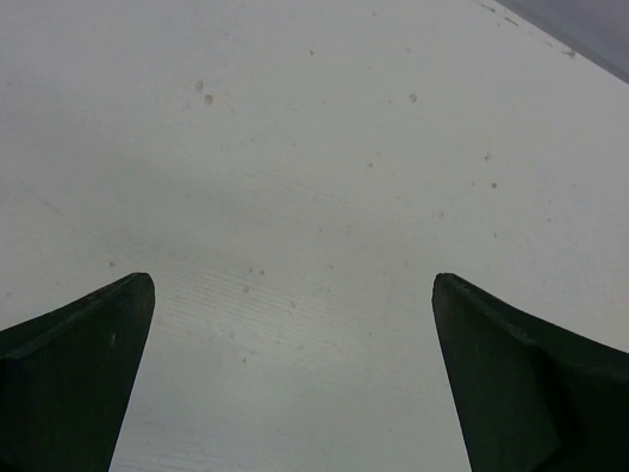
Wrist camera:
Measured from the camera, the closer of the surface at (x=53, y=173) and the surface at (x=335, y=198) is the surface at (x=53, y=173).
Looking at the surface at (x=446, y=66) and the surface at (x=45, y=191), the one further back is the surface at (x=446, y=66).
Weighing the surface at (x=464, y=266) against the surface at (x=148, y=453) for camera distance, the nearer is the surface at (x=148, y=453).
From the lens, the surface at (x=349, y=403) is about 12.6 inches away.
